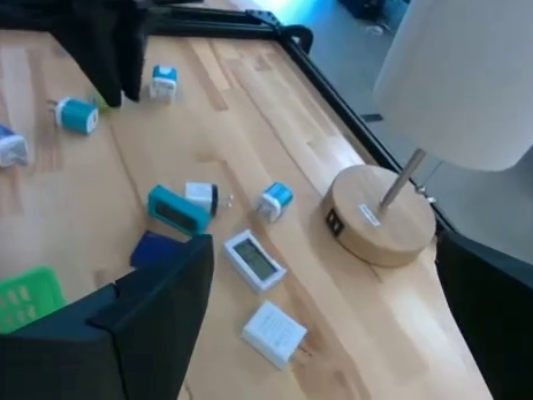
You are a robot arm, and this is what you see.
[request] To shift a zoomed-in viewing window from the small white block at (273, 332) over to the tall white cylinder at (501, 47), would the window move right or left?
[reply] right
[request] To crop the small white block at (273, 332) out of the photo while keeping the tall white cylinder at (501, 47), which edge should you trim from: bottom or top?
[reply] bottom
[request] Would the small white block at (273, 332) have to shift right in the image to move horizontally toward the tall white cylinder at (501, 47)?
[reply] yes
